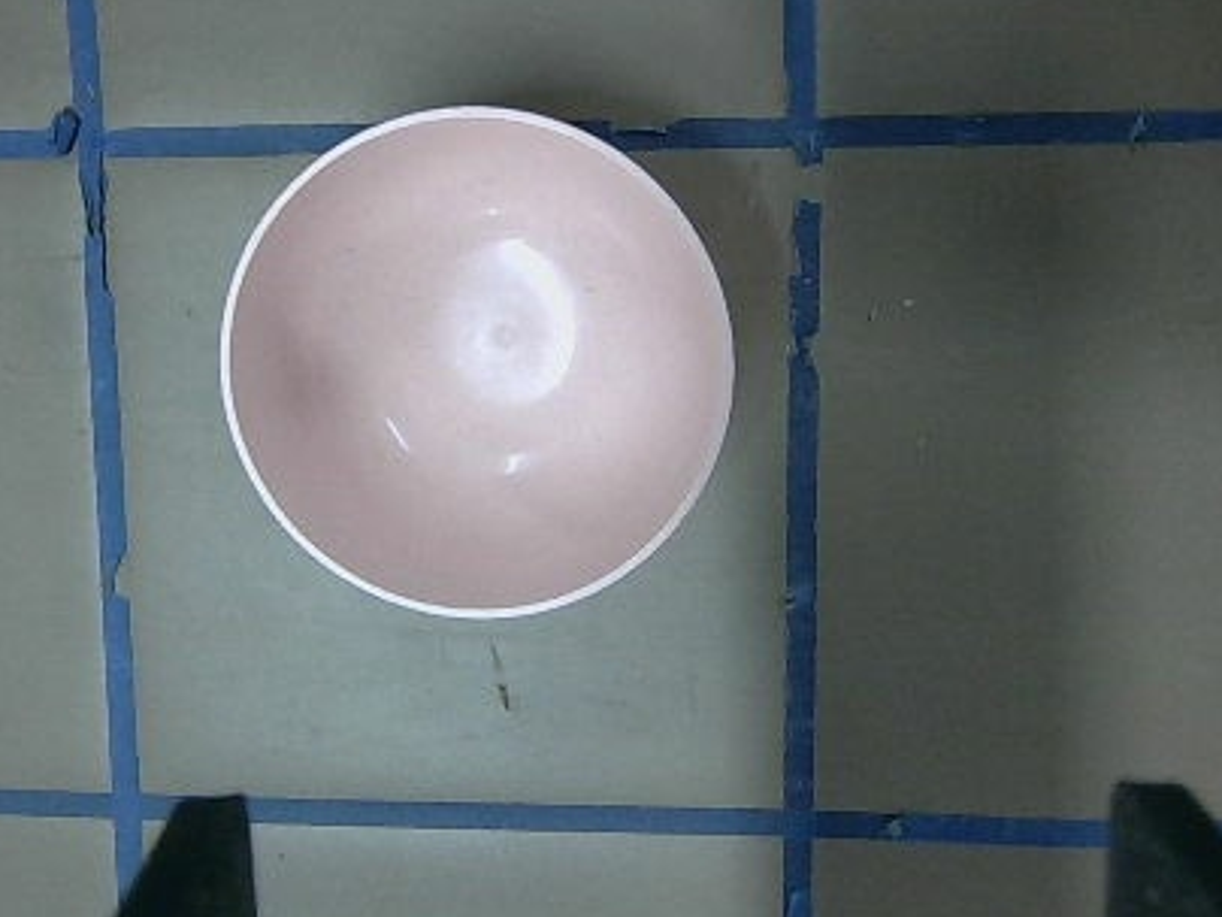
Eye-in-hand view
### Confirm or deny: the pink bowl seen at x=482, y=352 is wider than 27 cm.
No

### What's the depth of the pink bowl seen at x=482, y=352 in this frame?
About 46.6 cm

